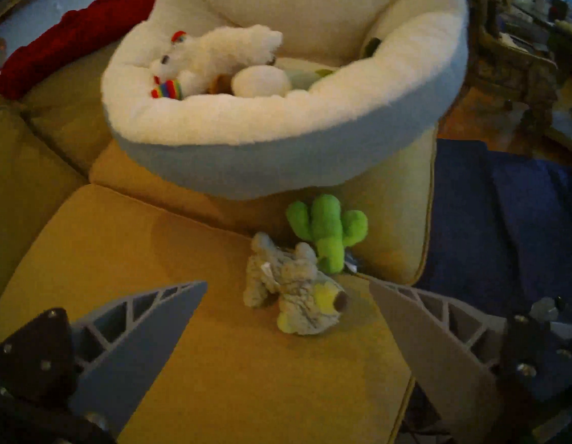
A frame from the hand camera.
(1) i need the depth for the spot at (472, 212)
(Unit: cm) No need to be exact. Leave out the unit.
Solution: 103
(2) For this image, determine the depth of the grey toy located at (292, 295). (Unit: cm) No need to be exact. Leave out the unit.
Solution: 23
(3) Relative to the camera, is the spot at (280, 147) farther off than the spot at (445, 20)?
Solution: No
(4) What's the depth to the spot at (480, 202) in cm? No need to be exact. Leave out the unit.
Solution: 106
(5) Tell me the distance between the camera and the spot at (158, 432). (Unit: cm) No need to be exact. Leave out the unit.
Solution: 20
